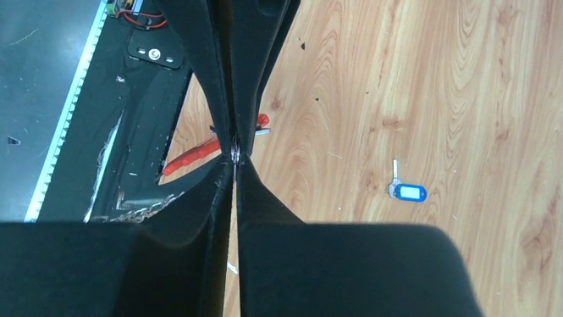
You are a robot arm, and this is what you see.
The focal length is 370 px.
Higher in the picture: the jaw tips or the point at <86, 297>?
In the picture, the jaw tips appear higher than the point at <86, 297>.
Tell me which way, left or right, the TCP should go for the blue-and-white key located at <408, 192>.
Right for the blue-and-white key located at <408, 192>.
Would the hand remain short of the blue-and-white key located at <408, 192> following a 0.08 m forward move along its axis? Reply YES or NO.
YES.
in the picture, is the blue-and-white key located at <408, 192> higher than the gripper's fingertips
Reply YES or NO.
NO.
